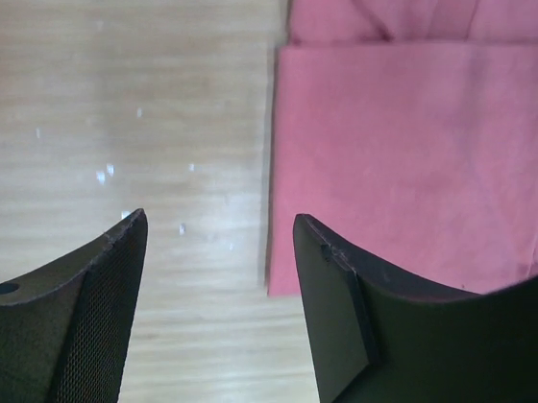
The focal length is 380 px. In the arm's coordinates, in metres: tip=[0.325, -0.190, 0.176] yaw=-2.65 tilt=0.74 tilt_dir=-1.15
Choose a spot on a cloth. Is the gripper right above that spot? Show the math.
Cloth: pixel (406, 112)
Where the gripper would land: (211, 168)
Gap right in the image ≈ 0.165 m
Gap up in the image ≈ 0.047 m
Image right, in the arm's axes = (cos(yaw), sin(yaw)) = (cos(-2.65), sin(-2.65)) = (-0.882, -0.472)
Image up, in the arm's axes = (-sin(yaw), cos(yaw)) = (0.472, -0.882)
Move = gap right × image right + gap up × image up = 0.165 × (-0.882, -0.472) + 0.047 × (0.472, -0.882) = (-0.123, -0.119) m
New position = tip + move = (0.325, -0.190) + (-0.123, -0.119) = (0.202, -0.309) m
Length of the move = √((-0.123)² + (-0.119)²) = 0.171 m
Lined up (within 0.02 m)? 0.171 ≥ 0.02, so no
